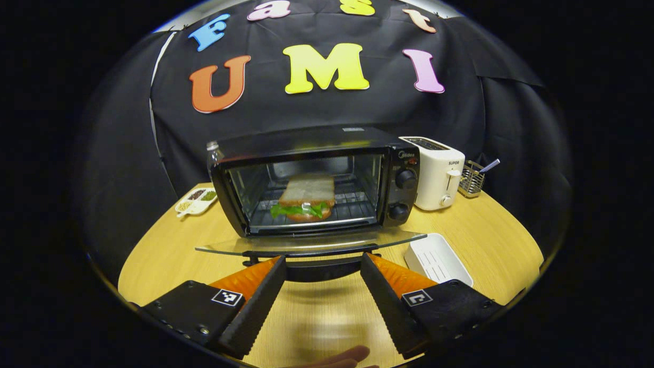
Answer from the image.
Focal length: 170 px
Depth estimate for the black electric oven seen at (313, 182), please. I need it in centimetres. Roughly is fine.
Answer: 34 centimetres
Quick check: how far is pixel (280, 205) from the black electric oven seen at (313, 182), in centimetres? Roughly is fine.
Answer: 8 centimetres
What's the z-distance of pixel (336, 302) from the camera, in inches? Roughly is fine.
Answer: 7 inches
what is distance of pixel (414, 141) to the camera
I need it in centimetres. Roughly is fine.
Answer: 40 centimetres
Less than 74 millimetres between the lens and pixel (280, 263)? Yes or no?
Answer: No
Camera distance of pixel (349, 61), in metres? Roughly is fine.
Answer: 0.51 metres
